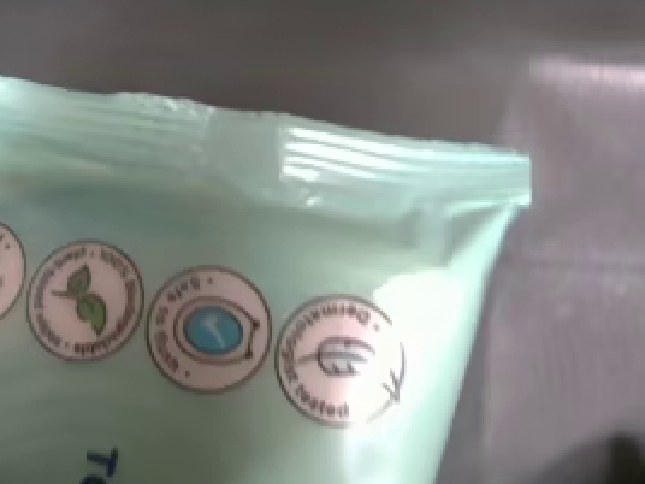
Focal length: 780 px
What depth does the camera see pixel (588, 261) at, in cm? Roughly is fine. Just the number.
11
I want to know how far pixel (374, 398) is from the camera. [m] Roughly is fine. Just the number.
0.09
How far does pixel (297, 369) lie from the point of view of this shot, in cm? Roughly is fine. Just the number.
9
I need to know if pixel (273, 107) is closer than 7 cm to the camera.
no
